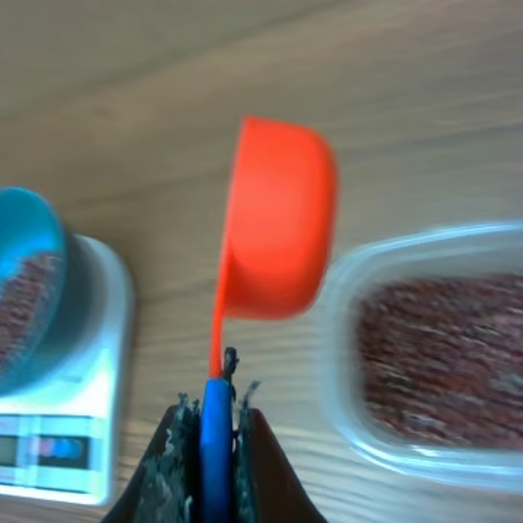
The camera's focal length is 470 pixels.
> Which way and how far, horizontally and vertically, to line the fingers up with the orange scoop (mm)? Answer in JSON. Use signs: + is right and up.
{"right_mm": 14, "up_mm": 38}
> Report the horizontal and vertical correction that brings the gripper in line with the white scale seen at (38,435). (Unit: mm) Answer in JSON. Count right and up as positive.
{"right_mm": -158, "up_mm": -218}
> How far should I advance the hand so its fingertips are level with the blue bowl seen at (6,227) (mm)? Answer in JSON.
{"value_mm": 316}
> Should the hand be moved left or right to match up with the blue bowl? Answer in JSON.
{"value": "left"}
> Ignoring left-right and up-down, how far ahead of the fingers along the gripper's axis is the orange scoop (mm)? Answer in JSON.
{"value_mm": 52}
